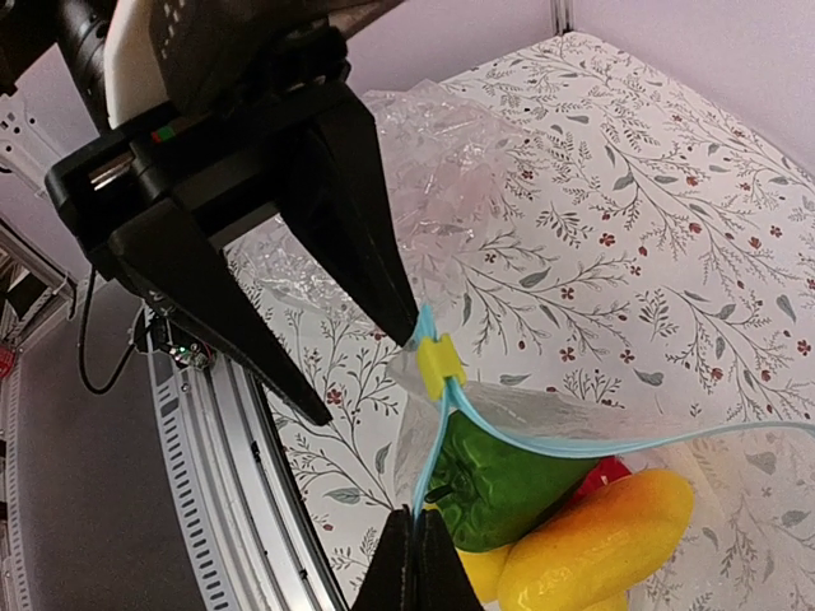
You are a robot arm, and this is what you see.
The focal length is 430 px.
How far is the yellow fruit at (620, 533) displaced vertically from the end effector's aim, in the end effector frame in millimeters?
down: 82
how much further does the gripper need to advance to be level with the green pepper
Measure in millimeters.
60
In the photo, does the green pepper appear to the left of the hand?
Nope
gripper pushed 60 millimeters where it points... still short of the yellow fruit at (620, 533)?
Nope
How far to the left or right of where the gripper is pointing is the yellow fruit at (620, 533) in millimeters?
right: 98
